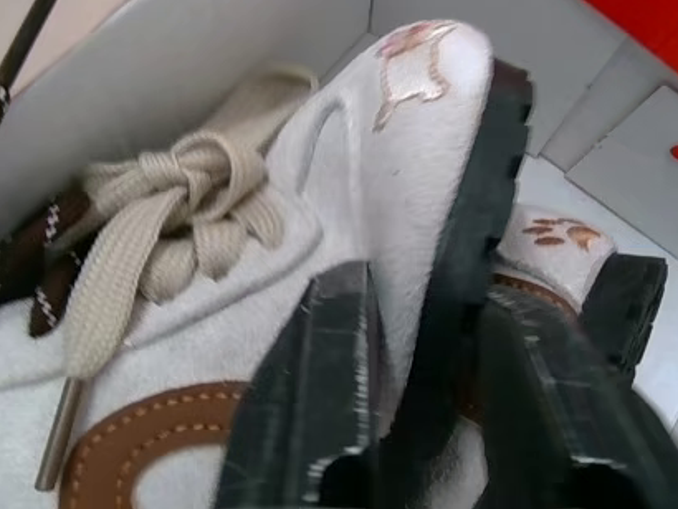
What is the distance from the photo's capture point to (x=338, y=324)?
82mm

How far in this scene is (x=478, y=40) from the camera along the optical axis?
0.373 ft

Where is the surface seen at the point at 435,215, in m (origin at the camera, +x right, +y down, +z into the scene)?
(0.015, -0.006, 0.100)

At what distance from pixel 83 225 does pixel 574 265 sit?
9.6cm

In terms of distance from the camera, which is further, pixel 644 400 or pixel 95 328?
pixel 95 328

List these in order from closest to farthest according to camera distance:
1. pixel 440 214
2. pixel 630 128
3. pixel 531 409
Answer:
pixel 531 409 < pixel 440 214 < pixel 630 128

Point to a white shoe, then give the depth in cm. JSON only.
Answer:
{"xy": [404, 141], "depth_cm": 10.9}

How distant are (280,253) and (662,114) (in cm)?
11.3

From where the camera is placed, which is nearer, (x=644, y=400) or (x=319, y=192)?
(x=644, y=400)

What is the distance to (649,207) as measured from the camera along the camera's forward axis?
7.64 inches

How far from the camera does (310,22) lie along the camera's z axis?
17.8 centimetres

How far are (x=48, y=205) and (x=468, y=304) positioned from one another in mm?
76

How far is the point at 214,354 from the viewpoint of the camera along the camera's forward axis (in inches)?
4.35

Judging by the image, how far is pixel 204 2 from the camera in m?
0.13

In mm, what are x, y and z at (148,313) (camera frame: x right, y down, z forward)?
(-32, 10, 112)

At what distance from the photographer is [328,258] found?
0.12m

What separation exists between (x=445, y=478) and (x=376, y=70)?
0.241ft

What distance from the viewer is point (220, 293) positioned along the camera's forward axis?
0.376 feet
